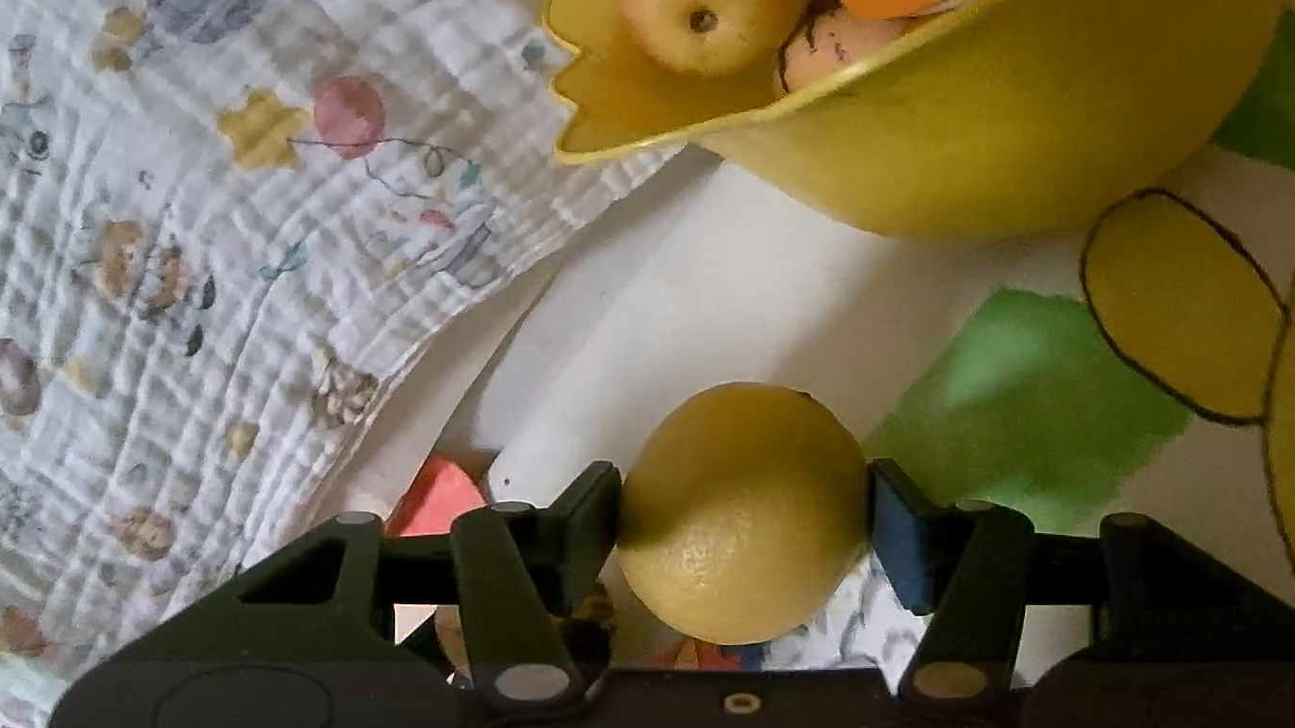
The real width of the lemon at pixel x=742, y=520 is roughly 4 cm.
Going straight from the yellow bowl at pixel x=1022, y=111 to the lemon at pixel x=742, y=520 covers 8 cm.
